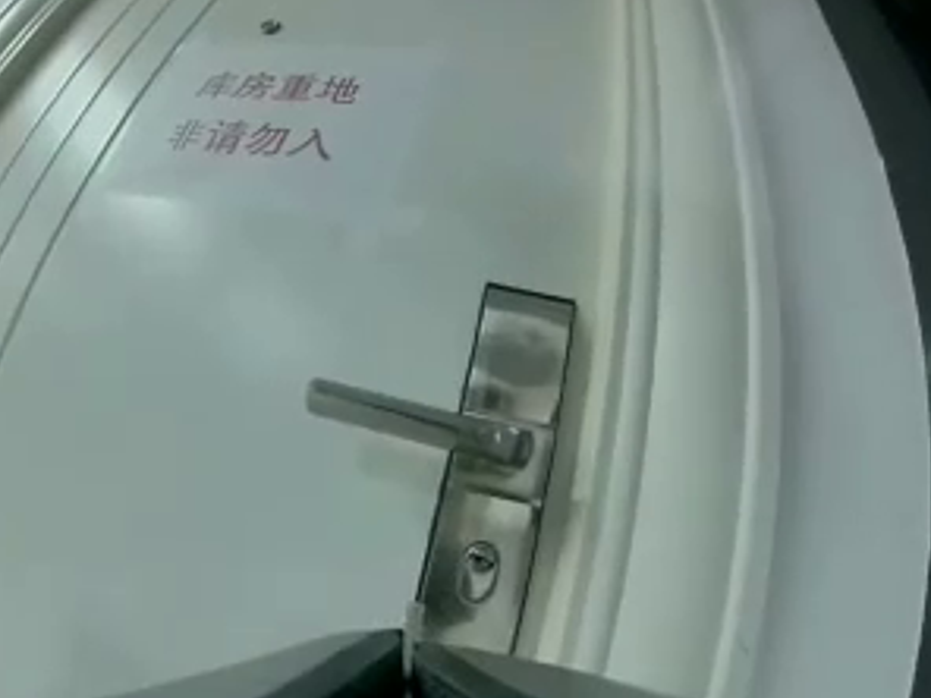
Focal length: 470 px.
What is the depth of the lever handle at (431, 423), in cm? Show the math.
True size ≈ 13.3 cm
Endpoints: (310, 391), (529, 450)
Apparent size = √((529 - 310)² + (450 - 391)²) = 227 px
Distance = focal length × true size / apparent size = 470 × 13.3 / 227 = 27.5 cm
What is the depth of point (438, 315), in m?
0.36
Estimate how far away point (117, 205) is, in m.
0.40
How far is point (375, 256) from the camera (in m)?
0.37
